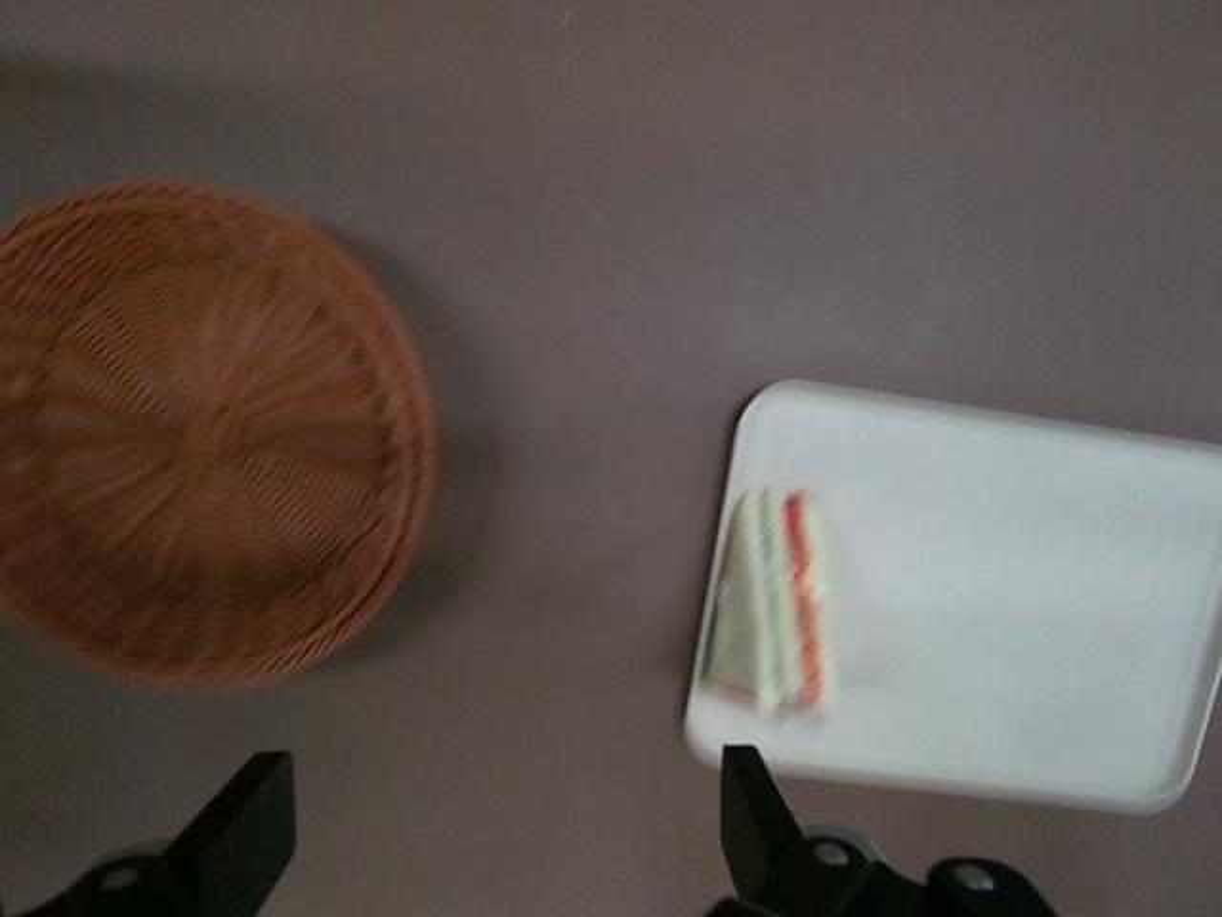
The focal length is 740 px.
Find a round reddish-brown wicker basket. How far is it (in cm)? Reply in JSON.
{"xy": [193, 423], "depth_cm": 46.6}
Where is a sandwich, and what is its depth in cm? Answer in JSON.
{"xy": [774, 602], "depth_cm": 47.8}
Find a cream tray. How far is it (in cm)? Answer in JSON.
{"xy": [1032, 575], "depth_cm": 51.6}
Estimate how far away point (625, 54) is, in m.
0.461
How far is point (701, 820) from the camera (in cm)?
52.6
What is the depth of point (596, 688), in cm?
51.1
